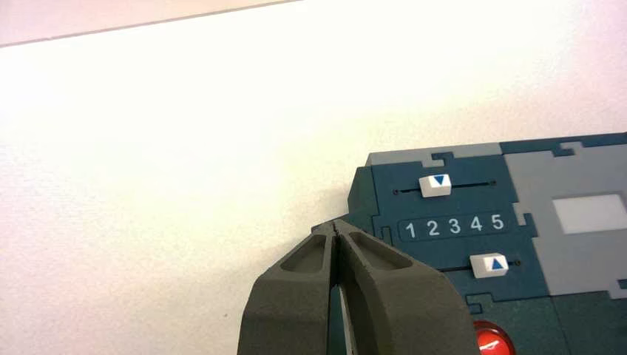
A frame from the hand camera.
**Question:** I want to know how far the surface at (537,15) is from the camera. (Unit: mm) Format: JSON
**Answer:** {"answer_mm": 403}

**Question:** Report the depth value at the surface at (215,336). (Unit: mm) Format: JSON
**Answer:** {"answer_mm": 273}

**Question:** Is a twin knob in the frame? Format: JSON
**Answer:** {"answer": true}

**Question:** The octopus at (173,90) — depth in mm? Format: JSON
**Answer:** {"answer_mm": null}

